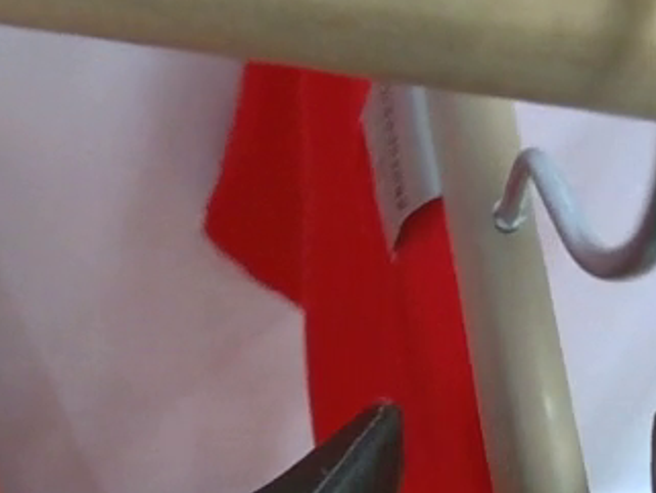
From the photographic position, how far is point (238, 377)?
461mm

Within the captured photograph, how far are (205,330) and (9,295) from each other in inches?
3.20

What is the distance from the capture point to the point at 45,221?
15.01 inches

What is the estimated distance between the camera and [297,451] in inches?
20.29

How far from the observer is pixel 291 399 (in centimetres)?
47.9

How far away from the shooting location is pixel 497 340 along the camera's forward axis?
0.126m

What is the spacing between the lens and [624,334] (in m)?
0.474

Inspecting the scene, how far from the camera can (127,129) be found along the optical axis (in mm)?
354

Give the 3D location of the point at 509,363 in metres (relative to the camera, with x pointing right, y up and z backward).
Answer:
(0.026, -0.017, -0.124)

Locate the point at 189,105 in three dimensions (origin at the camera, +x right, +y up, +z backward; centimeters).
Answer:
(-4.8, 5.1, -34.8)

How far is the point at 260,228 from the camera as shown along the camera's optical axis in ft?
1.214

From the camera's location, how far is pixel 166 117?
1.153ft

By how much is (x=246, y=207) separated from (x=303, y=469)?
0.259 metres

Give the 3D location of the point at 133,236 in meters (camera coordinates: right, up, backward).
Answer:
(-0.076, 0.003, -0.391)
